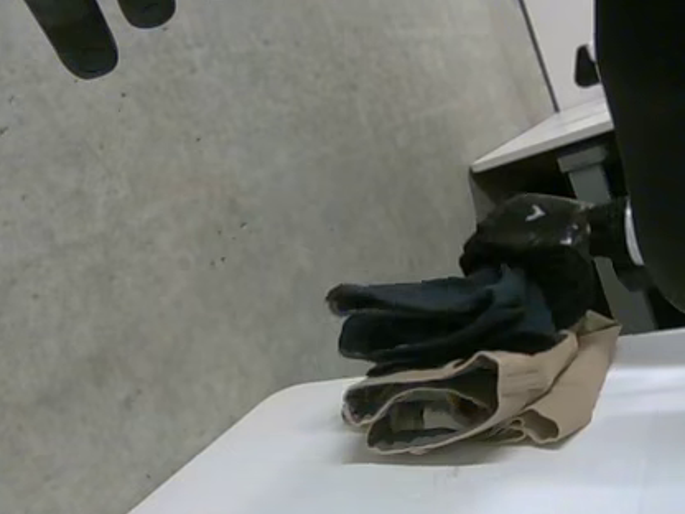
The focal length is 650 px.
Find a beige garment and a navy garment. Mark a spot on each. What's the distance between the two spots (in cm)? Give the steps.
Beige garment: at (512, 397), depth ~ 50.7 cm
Navy garment: at (428, 323), depth ~ 58.7 cm
Offset in the image plane ~ 7.2 cm
Depth offset = 58.7 - 50.7 = 8.0 cm
Distance = sqrt(offset in the image plane**2 + depth offset**2) = sqrt(7.2**2 + 8.0**2) = 10.8 cm
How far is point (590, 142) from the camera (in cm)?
163.3
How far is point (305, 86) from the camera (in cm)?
121.1
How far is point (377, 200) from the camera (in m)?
1.328
